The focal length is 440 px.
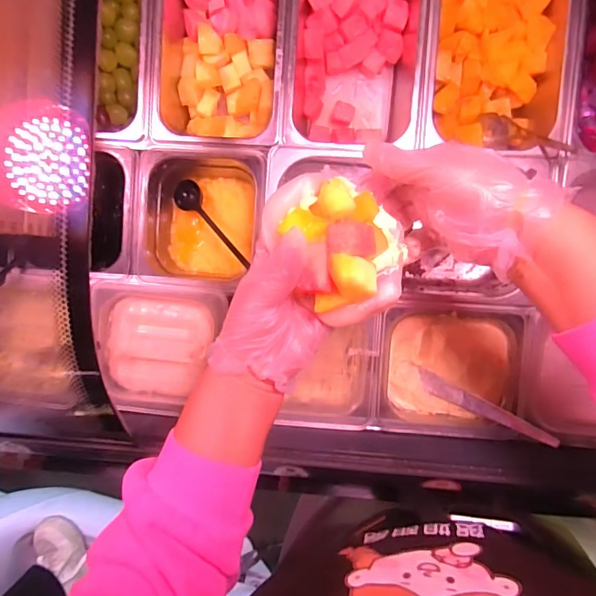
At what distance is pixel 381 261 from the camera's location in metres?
0.327

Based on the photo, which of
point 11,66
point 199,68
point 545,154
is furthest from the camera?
point 199,68

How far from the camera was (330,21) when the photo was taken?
1.799 feet

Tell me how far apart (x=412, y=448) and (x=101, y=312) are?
0.420m

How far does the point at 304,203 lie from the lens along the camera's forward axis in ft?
1.076

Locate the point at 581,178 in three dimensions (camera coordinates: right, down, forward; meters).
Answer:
(0.319, -0.134, 0.497)

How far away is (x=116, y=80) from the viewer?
0.602 meters

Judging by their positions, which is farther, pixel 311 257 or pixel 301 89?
pixel 301 89

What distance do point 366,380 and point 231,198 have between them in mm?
304

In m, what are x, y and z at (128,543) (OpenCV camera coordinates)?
(-0.118, 0.171, 0.308)

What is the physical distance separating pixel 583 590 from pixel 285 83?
1.749ft

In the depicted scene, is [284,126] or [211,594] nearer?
[211,594]

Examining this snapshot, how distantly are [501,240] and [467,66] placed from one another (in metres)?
0.375

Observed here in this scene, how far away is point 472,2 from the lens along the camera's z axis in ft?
1.751

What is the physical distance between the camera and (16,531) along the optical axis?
103.6 cm

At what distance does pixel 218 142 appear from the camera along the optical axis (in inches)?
21.28

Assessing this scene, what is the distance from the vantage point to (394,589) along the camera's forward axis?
0.882ft

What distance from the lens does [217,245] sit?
606mm

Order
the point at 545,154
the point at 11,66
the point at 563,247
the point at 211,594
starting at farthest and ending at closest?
the point at 545,154 → the point at 11,66 → the point at 211,594 → the point at 563,247

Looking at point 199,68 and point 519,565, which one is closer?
point 519,565

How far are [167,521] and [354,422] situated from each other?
282 mm

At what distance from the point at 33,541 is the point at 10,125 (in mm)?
1021

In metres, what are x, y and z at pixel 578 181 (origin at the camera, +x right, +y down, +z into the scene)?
(0.316, -0.131, 0.499)
